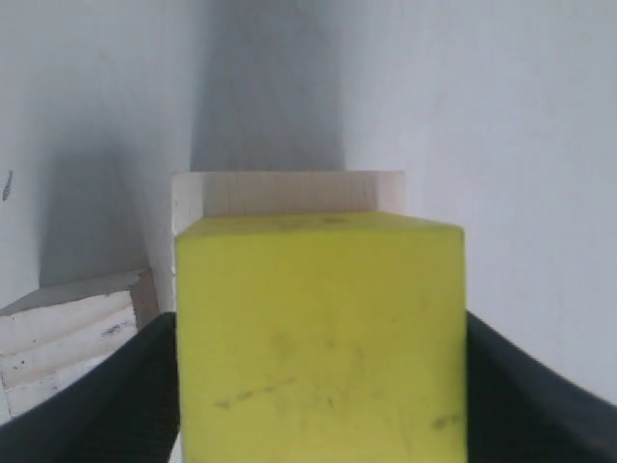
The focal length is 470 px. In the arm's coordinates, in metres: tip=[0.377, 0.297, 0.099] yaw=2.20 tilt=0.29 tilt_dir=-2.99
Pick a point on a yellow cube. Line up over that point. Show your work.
Yellow cube: at (322, 322)
Going straight down, the gripper lands at: (313, 346)
Gap right in the image ≈ -0.004 m
Gap up in the image ≈ 0.017 m
Image right, in the arm's axes = (cos(yaw), sin(yaw)) = (cos(2.20), sin(2.20)) = (-0.589, 0.808)
Image up, in the arm's axes = (-sin(yaw), cos(yaw)) = (-0.808, -0.589)
Move = gap right × image right + gap up × image up = -0.004 × (-0.589, 0.808) + 0.017 × (-0.808, -0.589) = (-0.011, -0.013) m
New position = tip + move = (0.377, 0.297) + (-0.011, -0.013) = (0.366, 0.284) m
Length of the move = √((-0.011)² + (-0.013)²) = 0.017 m
Lined up before the move (within 0.02 m)? 0.017 < 0.02, so yes
